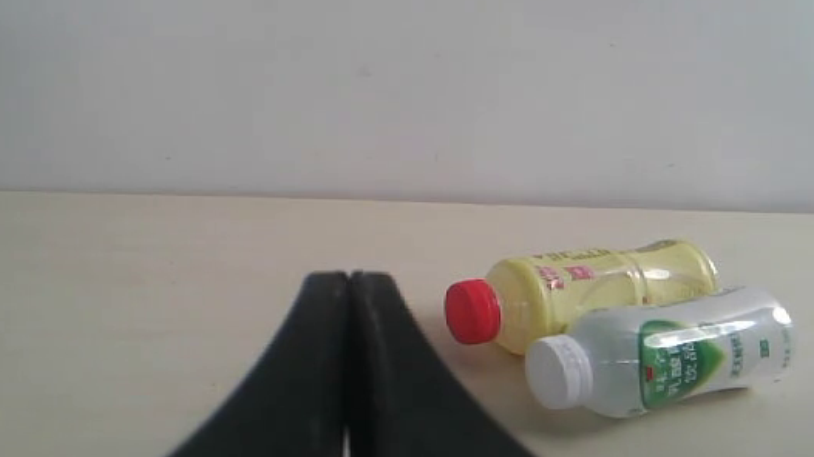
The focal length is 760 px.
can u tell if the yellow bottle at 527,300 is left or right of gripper right
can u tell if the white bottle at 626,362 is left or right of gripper right
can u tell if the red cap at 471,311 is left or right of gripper right
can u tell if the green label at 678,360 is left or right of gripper right
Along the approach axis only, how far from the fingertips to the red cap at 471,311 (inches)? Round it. 12
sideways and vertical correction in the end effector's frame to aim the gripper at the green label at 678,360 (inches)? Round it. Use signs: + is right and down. [8, 8]
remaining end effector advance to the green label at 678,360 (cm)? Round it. 27
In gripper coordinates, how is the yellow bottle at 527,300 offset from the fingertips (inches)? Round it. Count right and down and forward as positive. [4, 8, 13]
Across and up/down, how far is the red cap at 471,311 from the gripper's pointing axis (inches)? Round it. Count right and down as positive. [3, 8]
